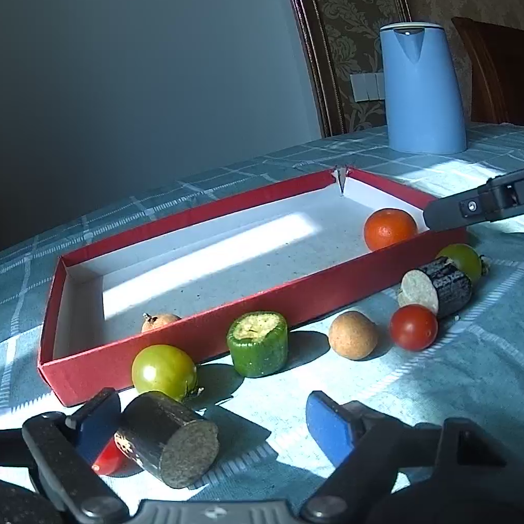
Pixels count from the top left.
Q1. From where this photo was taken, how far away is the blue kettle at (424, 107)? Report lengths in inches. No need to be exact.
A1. about 20 in

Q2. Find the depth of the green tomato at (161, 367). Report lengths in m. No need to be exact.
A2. about 0.18 m

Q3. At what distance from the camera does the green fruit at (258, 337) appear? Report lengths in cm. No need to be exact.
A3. about 19 cm

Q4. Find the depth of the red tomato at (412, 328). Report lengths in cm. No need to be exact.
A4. about 18 cm

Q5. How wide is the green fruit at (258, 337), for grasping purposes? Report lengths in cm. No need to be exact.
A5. about 3 cm

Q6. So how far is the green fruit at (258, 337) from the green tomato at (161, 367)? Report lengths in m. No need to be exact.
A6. about 0.05 m

